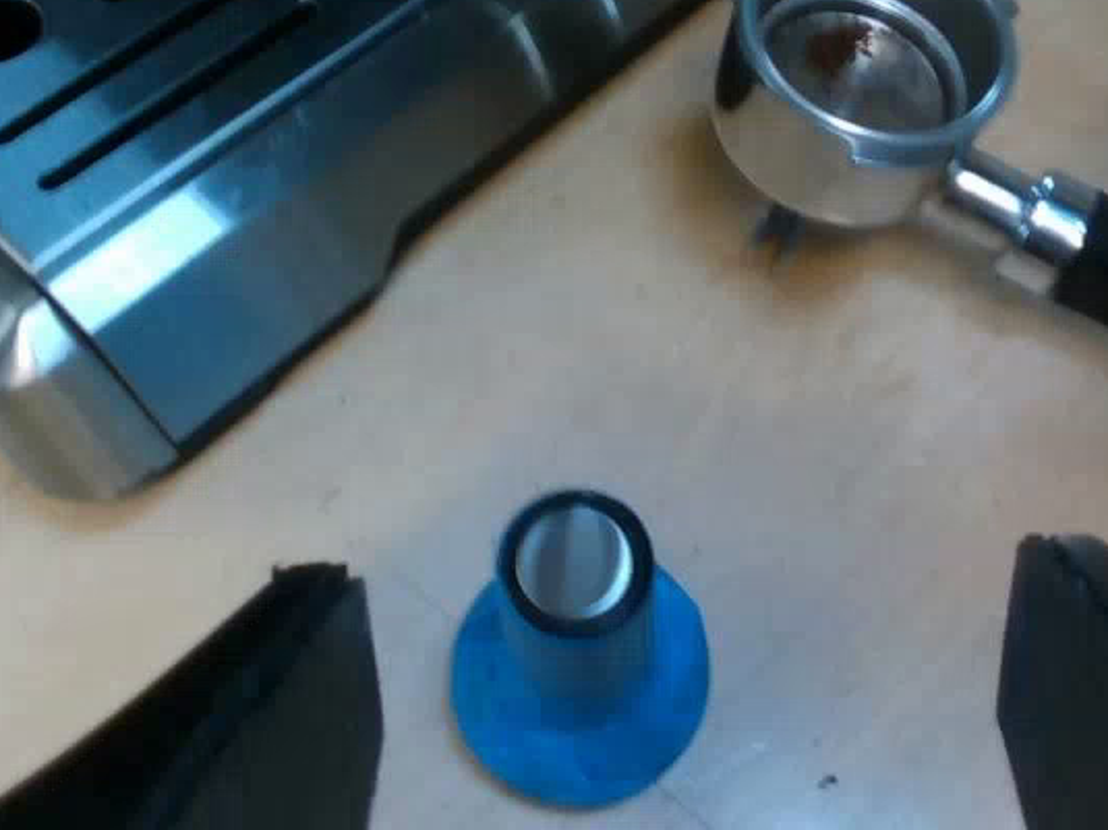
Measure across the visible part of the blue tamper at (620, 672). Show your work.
Actual size ~ 5.0 cm
Edges: (472, 602), (706, 713)
Size in pixels = sqrt((706 - 472)**2 + (713 - 602)**2) = 259 px
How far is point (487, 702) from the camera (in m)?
0.237
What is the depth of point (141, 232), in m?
0.236
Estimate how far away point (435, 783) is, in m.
0.243
